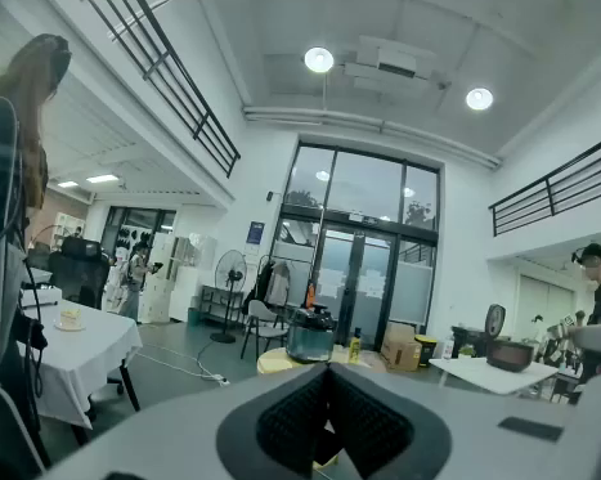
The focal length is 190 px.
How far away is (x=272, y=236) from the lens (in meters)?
3.954

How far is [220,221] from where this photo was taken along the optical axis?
4.050m

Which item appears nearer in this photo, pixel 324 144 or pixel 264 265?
pixel 264 265

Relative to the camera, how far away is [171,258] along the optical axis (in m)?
3.455

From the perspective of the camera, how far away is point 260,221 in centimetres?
392.9

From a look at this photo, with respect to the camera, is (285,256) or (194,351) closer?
(194,351)

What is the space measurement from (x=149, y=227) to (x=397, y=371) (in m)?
6.475

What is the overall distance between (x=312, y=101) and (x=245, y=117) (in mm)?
1636

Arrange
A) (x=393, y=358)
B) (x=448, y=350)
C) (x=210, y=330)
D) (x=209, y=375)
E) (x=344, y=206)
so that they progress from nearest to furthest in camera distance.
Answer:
(x=448, y=350)
(x=209, y=375)
(x=393, y=358)
(x=210, y=330)
(x=344, y=206)

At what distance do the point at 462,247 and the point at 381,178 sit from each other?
2.392 metres

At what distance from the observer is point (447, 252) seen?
3.332 metres

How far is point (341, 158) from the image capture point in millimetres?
4462

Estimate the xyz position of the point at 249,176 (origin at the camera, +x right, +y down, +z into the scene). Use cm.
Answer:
(-112.7, -138.3, 423.0)

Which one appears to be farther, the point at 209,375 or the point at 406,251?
the point at 406,251

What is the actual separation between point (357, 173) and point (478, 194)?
117.92 inches

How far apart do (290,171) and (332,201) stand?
1.224 meters

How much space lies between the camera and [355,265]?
12.389ft

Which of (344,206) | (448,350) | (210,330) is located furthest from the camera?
(344,206)

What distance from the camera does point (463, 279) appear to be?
3142 millimetres

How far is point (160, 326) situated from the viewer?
8.652ft

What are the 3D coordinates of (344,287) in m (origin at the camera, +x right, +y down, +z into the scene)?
(0.863, 0.942, 3.701)

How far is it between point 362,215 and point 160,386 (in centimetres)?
407.9

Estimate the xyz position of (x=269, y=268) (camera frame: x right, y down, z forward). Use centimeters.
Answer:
(-54.7, 48.9, 338.7)
